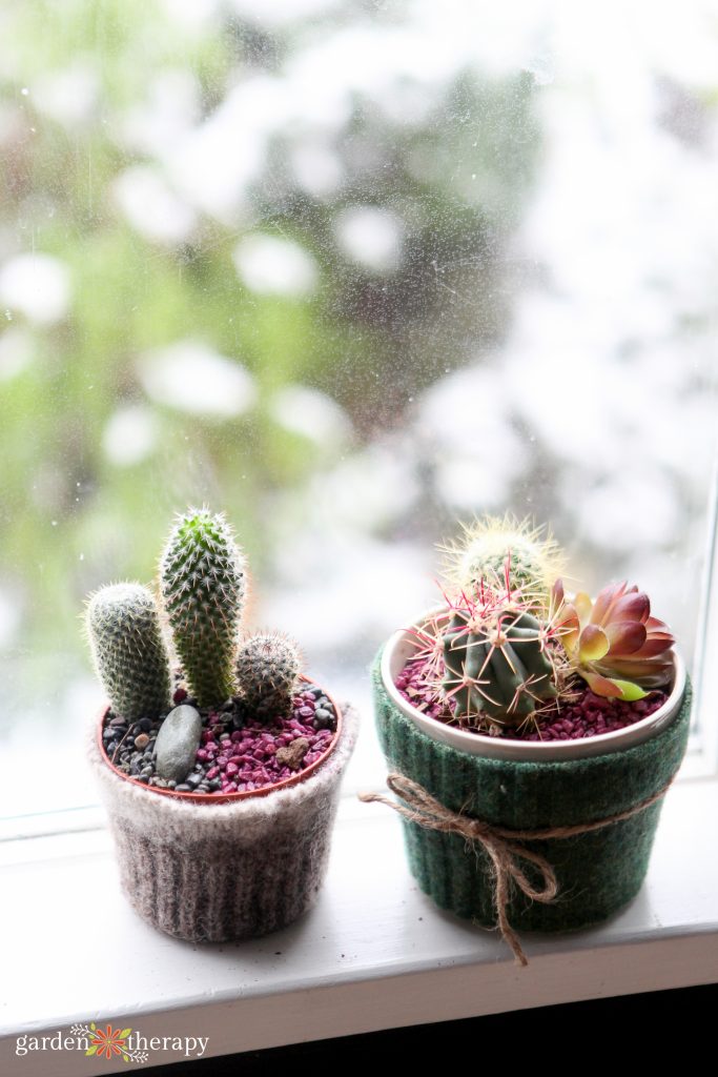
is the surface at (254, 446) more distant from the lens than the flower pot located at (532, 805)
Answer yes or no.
Yes.
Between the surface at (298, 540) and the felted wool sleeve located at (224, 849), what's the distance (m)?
~0.135 m.
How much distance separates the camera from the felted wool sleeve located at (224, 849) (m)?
~0.517 m.
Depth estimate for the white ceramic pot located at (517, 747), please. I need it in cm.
~49.9 cm.
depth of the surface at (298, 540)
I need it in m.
~0.600 m.
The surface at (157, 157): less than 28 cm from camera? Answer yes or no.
No.
